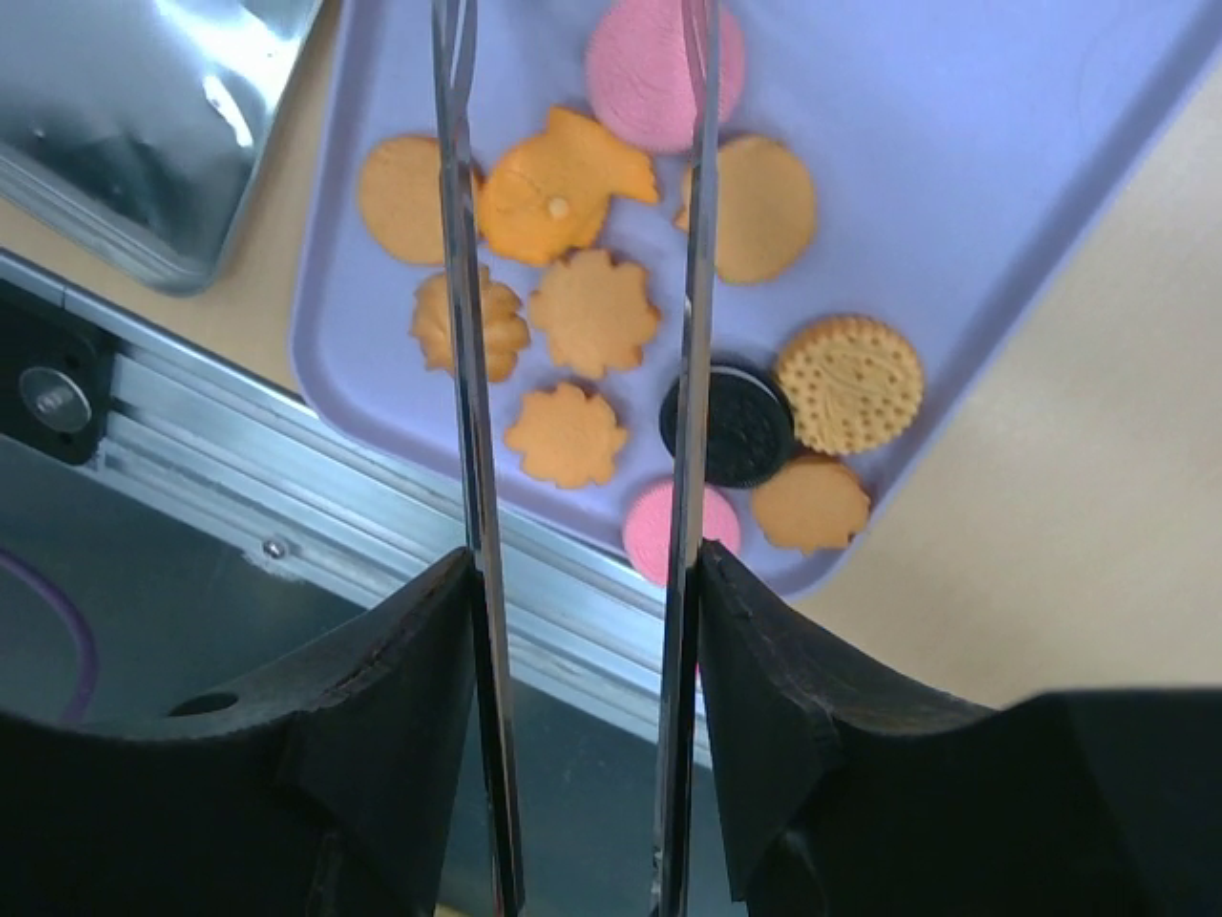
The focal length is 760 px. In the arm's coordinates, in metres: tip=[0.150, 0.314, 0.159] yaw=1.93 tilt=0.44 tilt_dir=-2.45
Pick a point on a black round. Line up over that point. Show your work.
Black round: at (749, 449)
Going straight down, the gripper lands at: (655, 357)
Offset right in the picture ≈ 0.033 m
Offset up in the picture ≈ -0.026 m
Picture right, in the arm's axes = (cos(yaw), sin(yaw)) = (cos(1.93), sin(1.93)) = (-0.352, 0.936)
Picture up, in the arm's axes = (-sin(yaw), cos(yaw)) = (-0.936, -0.352)
Move = offset right × picture right + offset up × picture up = 0.033 × (-0.352, 0.936) + (-0.026) × (-0.936, -0.352) = (0.013, 0.040) m
Target = tip + move = (0.150, 0.314) + (0.013, 0.040) = (0.163, 0.354) m
Distance to move = √(0.013² + 0.040²) = 0.042 m
Lined up already (within 0.02 m)? 0.042 ≥ 0.02, so no
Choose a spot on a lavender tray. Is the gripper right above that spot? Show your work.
Lavender tray: at (965, 132)
Going straight down, the gripper lands at: (655, 357)
Offset right in the picture ≈ 0.089 m
Offset up in the picture ≈ 0.072 m
Picture right, in the arm's axes = (cos(yaw), sin(yaw)) = (cos(1.93), sin(1.93)) = (-0.352, 0.936)
Picture up, in the arm's axes = (-sin(yaw), cos(yaw)) = (-0.936, -0.352)
Move = offset right × picture right + offset up × picture up = 0.089 × (-0.352, 0.936) + 0.072 × (-0.936, -0.352) = (-0.099, 0.058) m
Target = tip + move = (0.150, 0.314) + (-0.099, 0.058) = (0.051, 0.372) m
Distance to move = √((-0.099)² + 0.058²) = 0.115 m
Lined up (within 0.02 m)? 0.115 ≥ 0.02, so no
